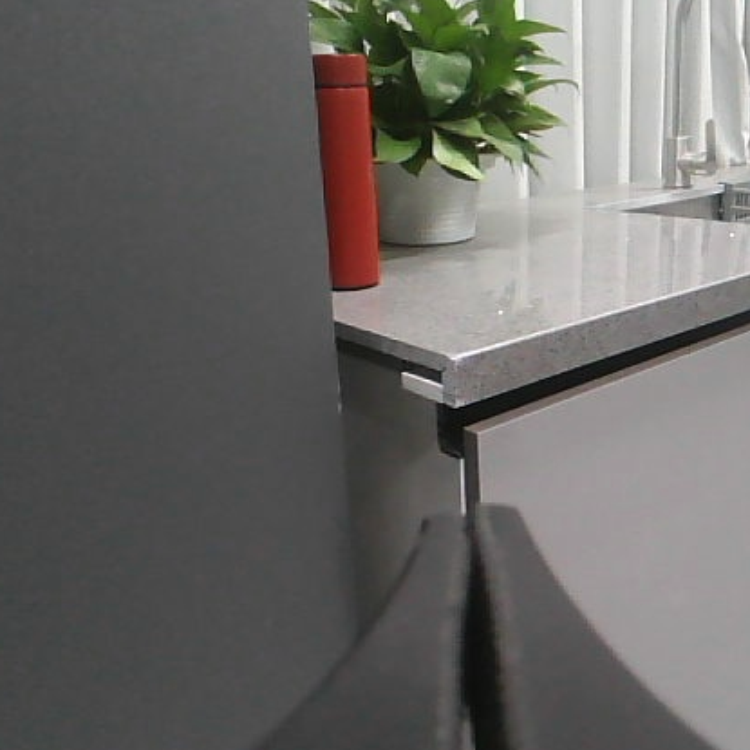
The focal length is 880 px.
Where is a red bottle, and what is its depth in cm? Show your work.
Position in the image: (340, 73)
Edges: (339, 55), (357, 287)
Apparent span = sqrt((357 - 339)^2 + (287 - 55)^2) = 233 px
Actual span: about 23.0 cm
Distance = focal length * actual span / apparent span = 880 * 23.0 / 233 = 86.9 cm
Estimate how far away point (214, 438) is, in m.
0.562
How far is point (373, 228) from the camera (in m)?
0.919
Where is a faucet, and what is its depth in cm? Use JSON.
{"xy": [680, 161], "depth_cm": 164.9}
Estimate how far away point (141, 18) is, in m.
0.490
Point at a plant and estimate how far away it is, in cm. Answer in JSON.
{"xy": [456, 76], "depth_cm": 101.7}
